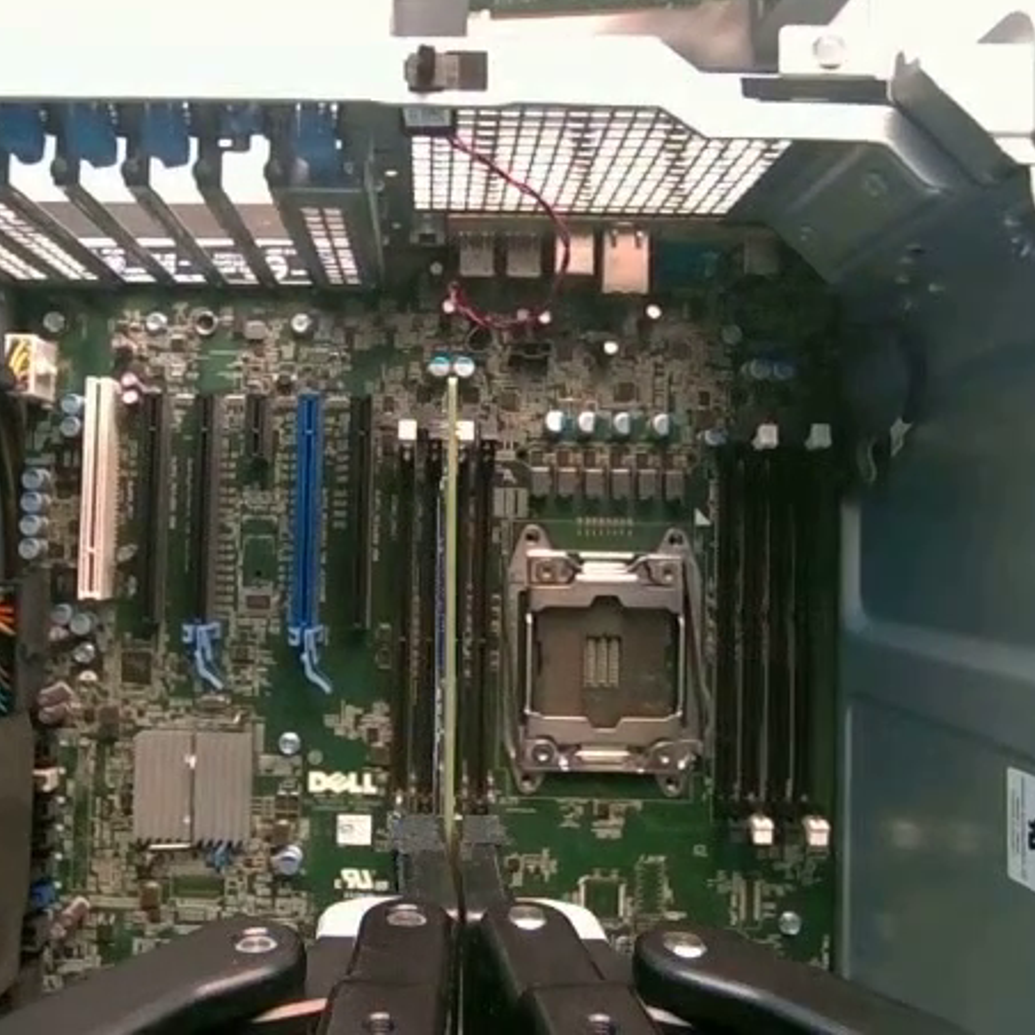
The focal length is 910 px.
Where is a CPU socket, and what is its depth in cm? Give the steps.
Pixel: (603, 633)
Endpoints: (607, 552), (607, 772)
Size in pixels = 772 - 552 = 220 px
Real size: about 8.4 cm
Depth = focal length * real size / size in pixels = 910 * 8.4 / 220 = 34.7 cm
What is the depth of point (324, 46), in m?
0.21
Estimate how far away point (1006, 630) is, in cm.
25.1
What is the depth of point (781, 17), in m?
0.36
